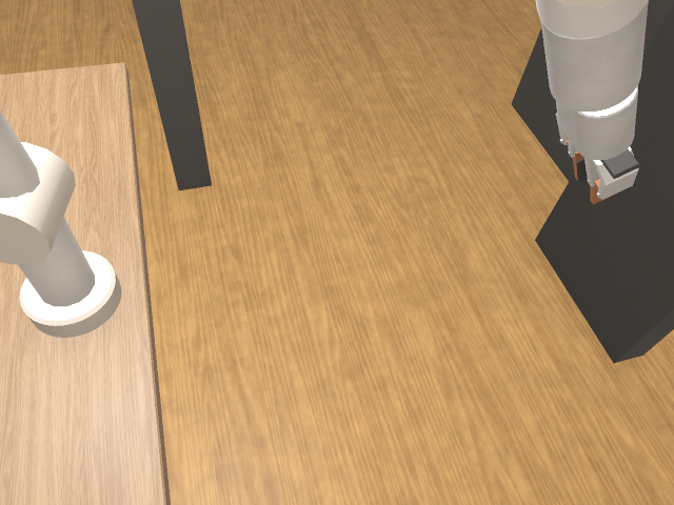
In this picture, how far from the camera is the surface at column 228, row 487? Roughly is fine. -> Somewhere near 1.3m.
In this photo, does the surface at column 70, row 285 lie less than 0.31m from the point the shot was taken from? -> Nope
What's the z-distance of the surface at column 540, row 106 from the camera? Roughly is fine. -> Around 2.1m.
